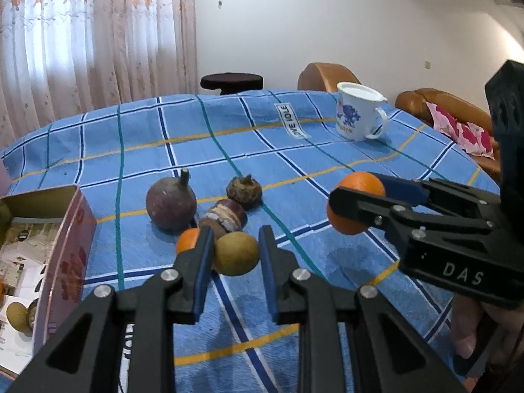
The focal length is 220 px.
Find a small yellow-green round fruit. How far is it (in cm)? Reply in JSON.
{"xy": [237, 252], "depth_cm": 11.5}
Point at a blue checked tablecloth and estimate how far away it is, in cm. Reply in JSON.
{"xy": [316, 153], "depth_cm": 33.7}
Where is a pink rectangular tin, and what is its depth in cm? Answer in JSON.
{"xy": [76, 219], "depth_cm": 16.4}
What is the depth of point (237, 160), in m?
0.315
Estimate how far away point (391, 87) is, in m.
2.092
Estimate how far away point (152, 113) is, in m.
0.367
